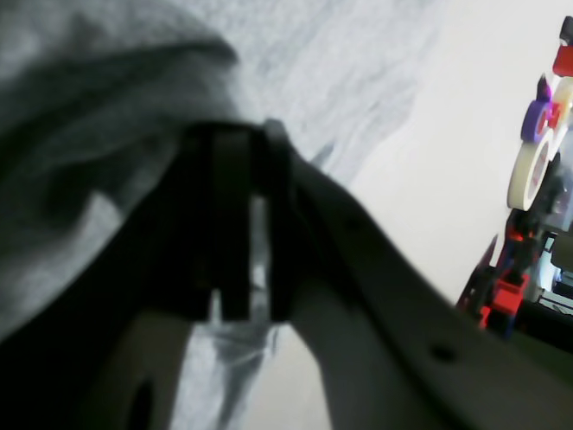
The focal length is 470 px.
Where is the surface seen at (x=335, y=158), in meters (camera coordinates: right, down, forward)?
(0.023, -0.027, 0.225)

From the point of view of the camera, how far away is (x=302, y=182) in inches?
3.64

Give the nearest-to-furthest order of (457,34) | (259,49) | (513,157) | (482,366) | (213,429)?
1. (482,366)
2. (259,49)
3. (213,429)
4. (457,34)
5. (513,157)

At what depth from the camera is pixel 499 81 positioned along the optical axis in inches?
17.14

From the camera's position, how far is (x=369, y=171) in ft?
0.869

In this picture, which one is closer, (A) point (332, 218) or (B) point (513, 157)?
(A) point (332, 218)

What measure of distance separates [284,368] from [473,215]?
339 mm

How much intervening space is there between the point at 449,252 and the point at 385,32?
1.044 feet

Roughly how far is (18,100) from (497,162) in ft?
1.741

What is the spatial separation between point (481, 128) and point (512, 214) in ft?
1.097

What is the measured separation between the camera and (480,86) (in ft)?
1.286

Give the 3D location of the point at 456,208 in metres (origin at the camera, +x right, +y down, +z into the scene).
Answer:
(0.158, -0.007, 0.458)

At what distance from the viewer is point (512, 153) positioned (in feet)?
1.969

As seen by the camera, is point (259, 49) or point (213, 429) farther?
point (213, 429)

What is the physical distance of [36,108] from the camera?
0.103 m

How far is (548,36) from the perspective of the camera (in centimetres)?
55.2

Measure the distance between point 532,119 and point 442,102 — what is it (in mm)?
332

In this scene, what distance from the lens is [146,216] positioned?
82 millimetres

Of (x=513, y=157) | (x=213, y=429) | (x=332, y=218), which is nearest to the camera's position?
(x=332, y=218)

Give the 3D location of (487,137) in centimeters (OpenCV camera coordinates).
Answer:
(19.1, -7.5, 46.4)

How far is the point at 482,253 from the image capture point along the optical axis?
646 millimetres

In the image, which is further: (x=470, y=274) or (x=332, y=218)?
(x=470, y=274)
